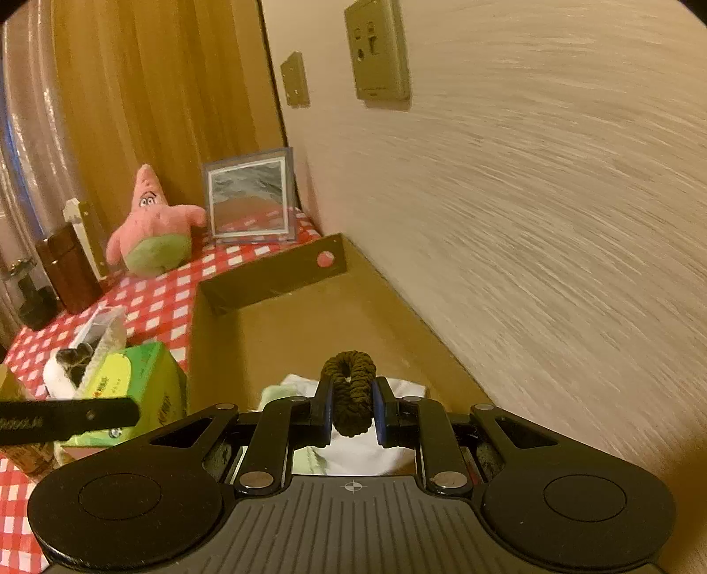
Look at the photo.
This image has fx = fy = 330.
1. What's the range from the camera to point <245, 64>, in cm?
56.8 centimeters
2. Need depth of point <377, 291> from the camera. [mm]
381 millimeters
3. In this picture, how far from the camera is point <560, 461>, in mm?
61 millimeters
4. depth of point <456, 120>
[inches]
5.9 inches
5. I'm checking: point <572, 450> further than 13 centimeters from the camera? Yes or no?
no
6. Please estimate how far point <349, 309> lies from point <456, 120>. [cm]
29.5 centimeters
